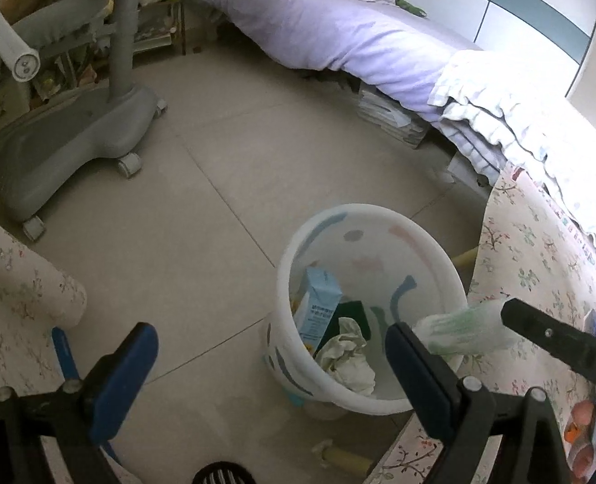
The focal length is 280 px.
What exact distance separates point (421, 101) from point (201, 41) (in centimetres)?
126.6

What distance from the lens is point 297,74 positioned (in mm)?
1072

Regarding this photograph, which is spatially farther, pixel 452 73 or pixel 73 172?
pixel 73 172

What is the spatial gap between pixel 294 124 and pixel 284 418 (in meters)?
0.799

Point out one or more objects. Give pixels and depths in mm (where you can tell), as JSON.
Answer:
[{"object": "yellow tube", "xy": [342, 456], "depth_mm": 335}, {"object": "blue carton", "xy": [319, 299], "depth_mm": 271}, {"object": "bottle", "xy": [460, 326]}, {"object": "green sponge", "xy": [352, 313], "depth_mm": 357}, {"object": "purple sheet", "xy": [351, 39], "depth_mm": 630}, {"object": "white bin", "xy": [374, 210], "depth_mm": 264}]

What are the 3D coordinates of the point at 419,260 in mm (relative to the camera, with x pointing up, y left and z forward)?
(-18, -127, 274)

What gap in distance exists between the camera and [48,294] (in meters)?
0.256

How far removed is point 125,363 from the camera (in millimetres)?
71

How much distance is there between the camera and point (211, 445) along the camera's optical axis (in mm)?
352

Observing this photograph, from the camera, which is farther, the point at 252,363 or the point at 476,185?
the point at 476,185

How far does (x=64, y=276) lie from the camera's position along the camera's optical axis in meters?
0.301

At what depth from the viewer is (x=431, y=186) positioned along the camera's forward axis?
81.0 centimetres

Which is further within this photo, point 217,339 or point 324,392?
point 217,339

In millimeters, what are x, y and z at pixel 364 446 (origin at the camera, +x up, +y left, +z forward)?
(-356, -127, 387)

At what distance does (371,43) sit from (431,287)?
2.184 ft

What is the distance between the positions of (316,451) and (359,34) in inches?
37.80

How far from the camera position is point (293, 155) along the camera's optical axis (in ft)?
2.482

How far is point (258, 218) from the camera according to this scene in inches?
24.25
